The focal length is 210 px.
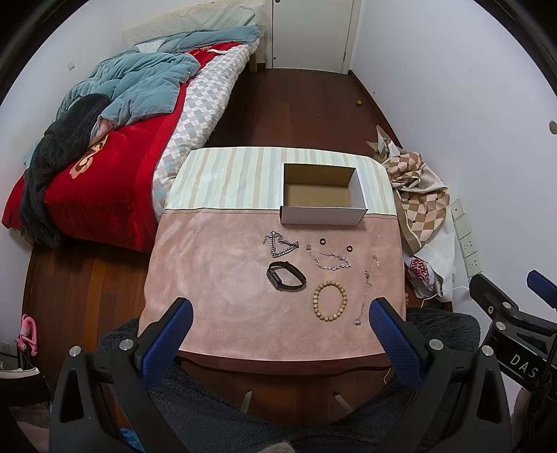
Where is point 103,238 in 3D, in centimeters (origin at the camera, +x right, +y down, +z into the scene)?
(-69.0, 1.1, 62.1)

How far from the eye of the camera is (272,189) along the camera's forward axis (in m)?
0.505

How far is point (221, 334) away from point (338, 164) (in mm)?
503

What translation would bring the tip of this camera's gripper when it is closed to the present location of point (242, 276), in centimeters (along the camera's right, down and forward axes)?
(-7.4, 4.4, 28.2)

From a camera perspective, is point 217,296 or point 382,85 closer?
point 217,296

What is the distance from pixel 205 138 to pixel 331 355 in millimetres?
732

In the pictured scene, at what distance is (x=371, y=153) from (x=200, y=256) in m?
1.239

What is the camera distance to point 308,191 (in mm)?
504

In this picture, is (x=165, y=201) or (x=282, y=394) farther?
(x=282, y=394)

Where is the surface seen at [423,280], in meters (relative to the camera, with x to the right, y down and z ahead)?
(0.573, 0.176, 0.701)

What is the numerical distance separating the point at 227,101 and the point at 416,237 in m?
0.979

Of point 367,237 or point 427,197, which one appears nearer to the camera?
point 367,237

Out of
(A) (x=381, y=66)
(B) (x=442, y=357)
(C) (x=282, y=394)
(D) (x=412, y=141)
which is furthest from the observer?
(A) (x=381, y=66)

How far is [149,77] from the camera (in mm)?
588

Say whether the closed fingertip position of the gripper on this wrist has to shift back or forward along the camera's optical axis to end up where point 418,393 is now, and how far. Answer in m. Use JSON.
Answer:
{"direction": "back", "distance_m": 0.088}

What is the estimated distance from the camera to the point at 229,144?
1.197 metres

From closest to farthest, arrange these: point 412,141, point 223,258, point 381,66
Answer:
point 223,258, point 412,141, point 381,66

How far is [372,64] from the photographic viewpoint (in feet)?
4.236

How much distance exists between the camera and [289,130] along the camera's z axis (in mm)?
1277

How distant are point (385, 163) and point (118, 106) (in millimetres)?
1177

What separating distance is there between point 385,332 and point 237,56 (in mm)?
1511

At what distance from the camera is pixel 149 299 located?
37.7 centimetres

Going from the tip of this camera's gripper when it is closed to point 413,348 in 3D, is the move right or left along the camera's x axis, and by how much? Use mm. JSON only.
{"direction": "right", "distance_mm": 54}

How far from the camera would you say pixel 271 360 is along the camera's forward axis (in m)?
0.341

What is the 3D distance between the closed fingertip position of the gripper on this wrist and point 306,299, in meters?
0.283

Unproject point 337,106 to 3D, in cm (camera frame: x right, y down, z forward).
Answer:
(45.9, -104.3, 145.4)

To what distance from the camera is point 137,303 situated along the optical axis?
2.493 ft
